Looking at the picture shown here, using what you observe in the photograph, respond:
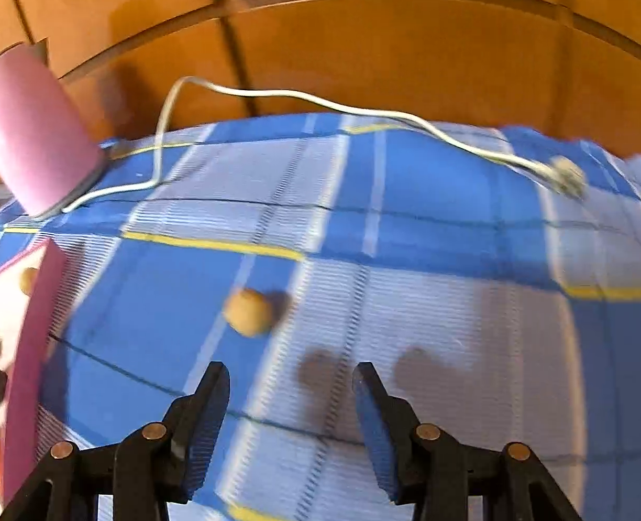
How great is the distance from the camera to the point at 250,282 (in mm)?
201

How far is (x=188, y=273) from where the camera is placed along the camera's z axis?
0.21m

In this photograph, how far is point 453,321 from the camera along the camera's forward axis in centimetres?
16.8

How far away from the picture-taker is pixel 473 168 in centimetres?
22.7

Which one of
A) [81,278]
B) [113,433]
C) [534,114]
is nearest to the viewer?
[113,433]

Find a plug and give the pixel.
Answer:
(567, 176)

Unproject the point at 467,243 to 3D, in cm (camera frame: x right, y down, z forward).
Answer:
(10.0, -1.2, 20.4)

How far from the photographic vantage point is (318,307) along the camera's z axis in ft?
0.60

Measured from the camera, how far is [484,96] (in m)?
0.30

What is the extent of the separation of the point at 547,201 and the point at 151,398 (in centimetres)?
29.3

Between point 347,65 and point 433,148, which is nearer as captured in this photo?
point 433,148

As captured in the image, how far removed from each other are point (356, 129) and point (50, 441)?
364 millimetres

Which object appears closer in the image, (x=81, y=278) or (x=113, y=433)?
(x=113, y=433)

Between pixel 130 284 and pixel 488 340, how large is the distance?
0.24m

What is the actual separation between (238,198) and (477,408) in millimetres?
231

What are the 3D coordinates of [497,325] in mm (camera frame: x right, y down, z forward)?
(102, 35, 162)

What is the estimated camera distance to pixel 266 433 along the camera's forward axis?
137 millimetres

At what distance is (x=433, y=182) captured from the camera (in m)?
0.24
